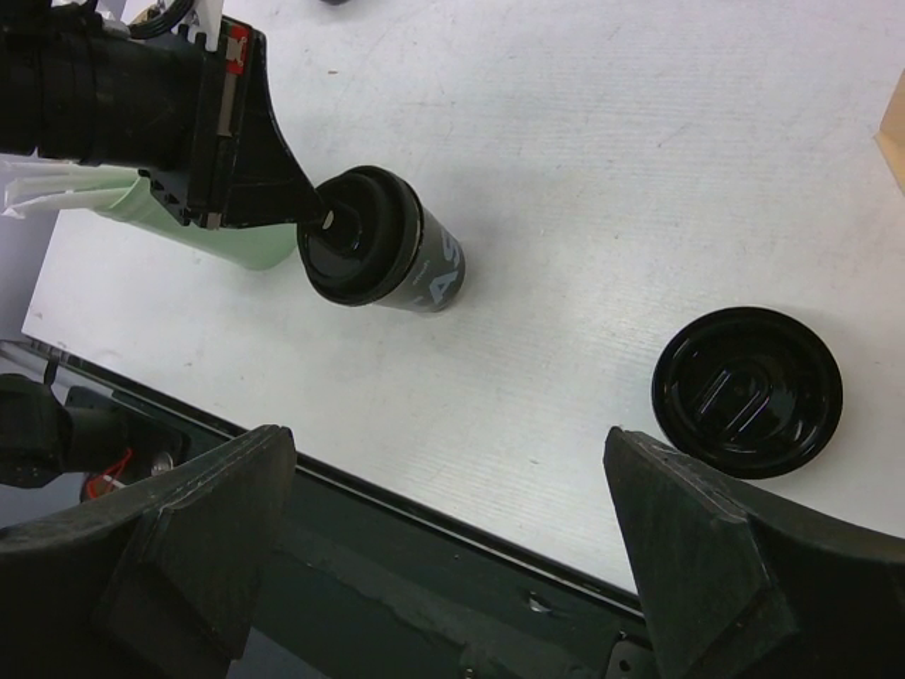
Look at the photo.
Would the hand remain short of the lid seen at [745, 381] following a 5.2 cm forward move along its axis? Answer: Yes
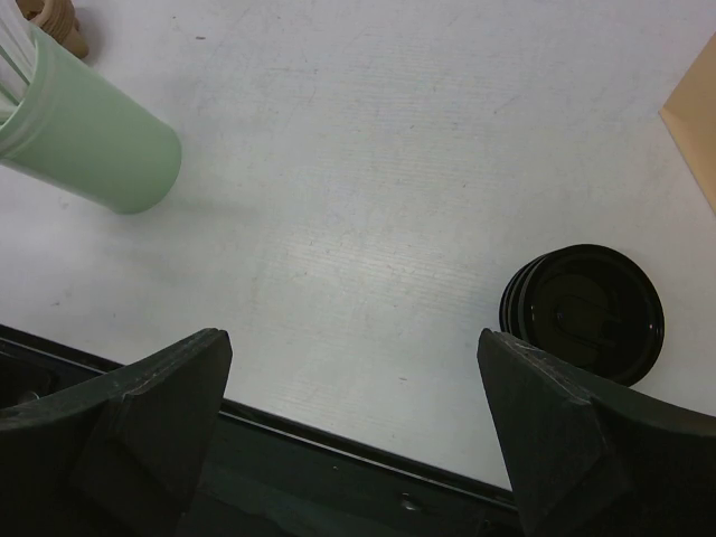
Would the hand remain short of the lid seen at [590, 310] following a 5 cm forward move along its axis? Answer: Yes
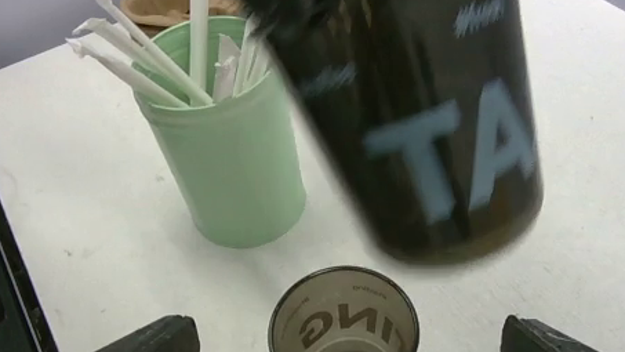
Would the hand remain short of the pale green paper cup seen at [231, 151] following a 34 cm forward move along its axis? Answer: No
